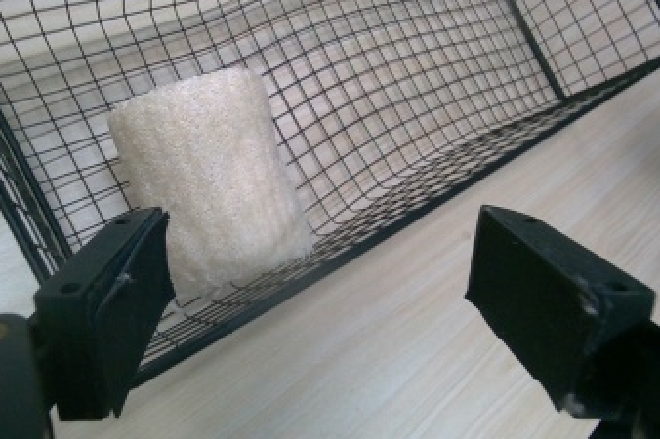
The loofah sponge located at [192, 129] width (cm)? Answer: About 5.7 cm.
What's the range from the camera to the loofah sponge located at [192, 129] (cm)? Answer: About 15.1 cm.
